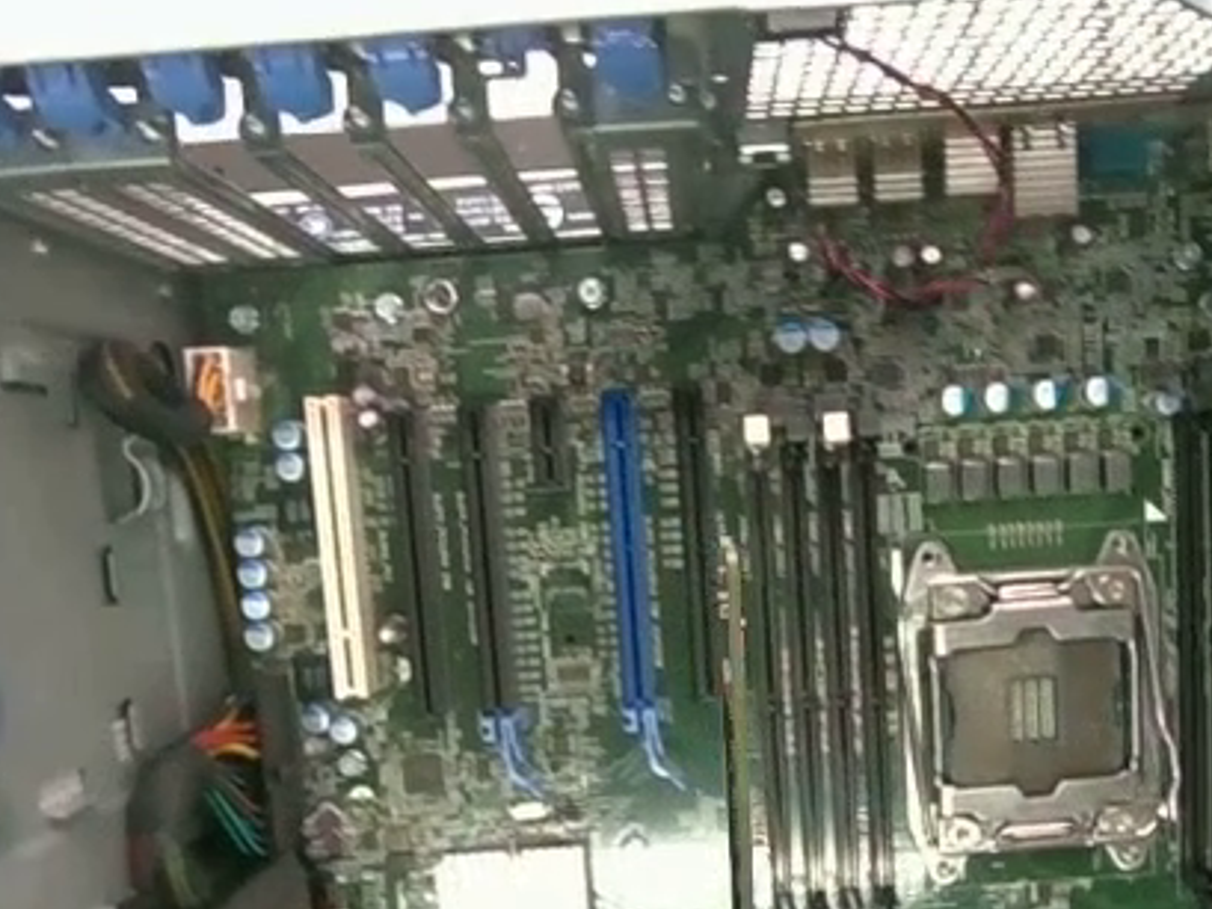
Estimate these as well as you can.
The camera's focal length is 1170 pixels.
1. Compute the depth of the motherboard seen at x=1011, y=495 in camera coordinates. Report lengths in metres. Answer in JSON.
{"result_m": 0.338}
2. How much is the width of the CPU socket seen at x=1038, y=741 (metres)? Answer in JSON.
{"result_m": 0.076}
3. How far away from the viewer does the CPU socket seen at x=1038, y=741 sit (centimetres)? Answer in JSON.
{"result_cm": 34.8}
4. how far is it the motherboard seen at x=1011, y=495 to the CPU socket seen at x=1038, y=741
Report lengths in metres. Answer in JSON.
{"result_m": 0.074}
